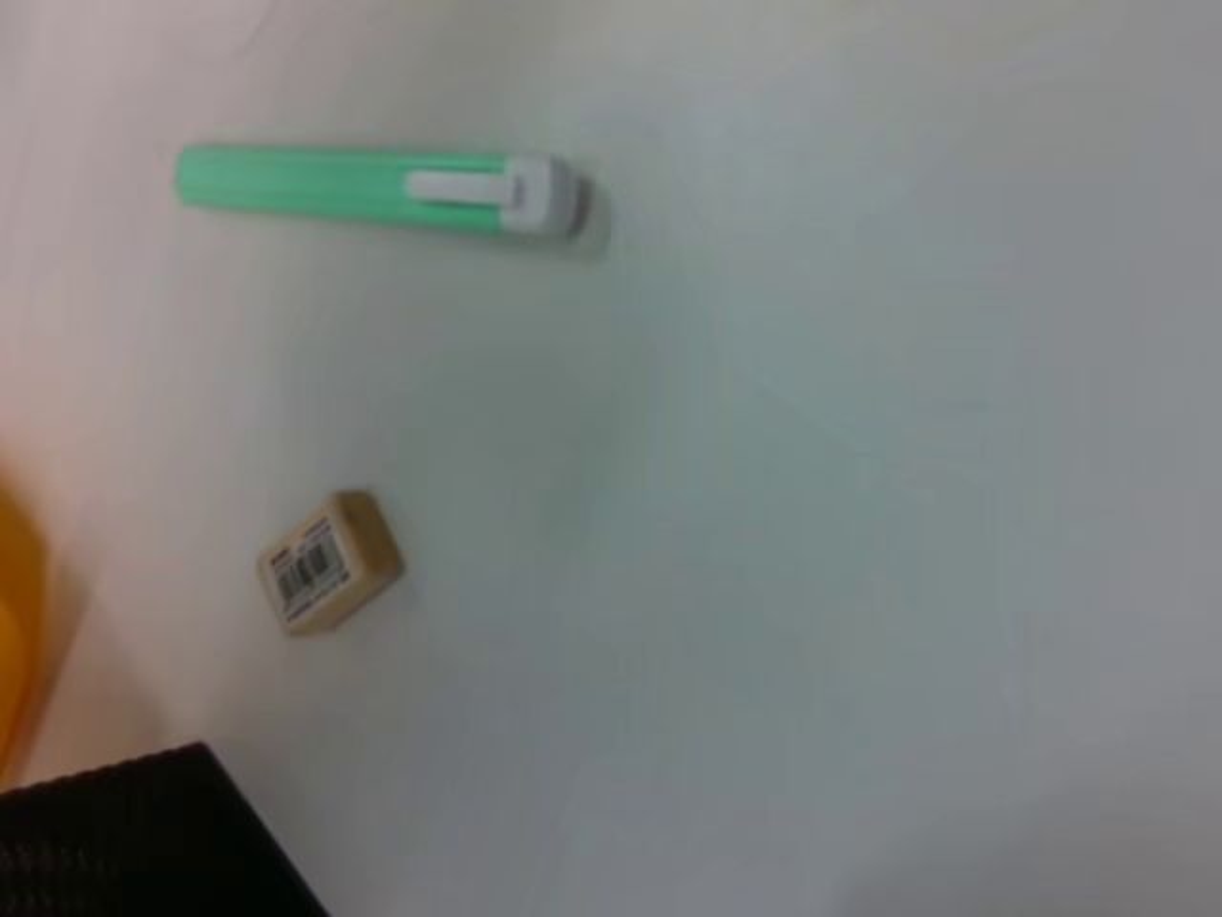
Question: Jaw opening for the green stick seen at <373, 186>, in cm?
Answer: 1.4 centimetres

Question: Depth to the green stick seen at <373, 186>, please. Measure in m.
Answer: 0.252 metres

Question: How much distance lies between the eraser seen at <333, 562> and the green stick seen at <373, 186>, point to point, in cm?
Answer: 8.3 centimetres

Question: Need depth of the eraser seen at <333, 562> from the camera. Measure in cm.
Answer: 26.1 centimetres

